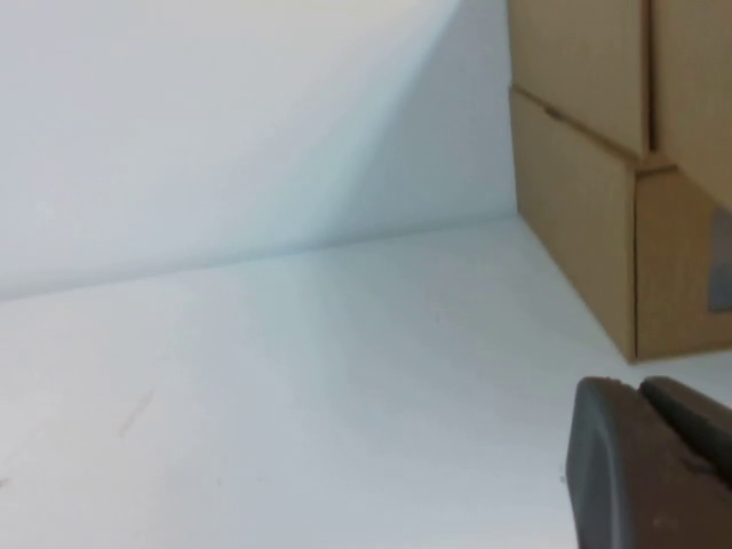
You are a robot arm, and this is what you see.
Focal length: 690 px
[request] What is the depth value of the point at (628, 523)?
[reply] 7.3cm.
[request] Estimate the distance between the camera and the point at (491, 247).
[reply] 70.2cm.
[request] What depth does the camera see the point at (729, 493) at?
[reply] 8.0cm.
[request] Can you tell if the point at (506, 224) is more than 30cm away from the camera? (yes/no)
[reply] Yes.
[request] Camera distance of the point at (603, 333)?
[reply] 51.8cm.
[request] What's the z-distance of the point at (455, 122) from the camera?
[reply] 71.6cm.
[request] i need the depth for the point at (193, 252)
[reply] 74.9cm.
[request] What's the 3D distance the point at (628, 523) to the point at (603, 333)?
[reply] 47.1cm.
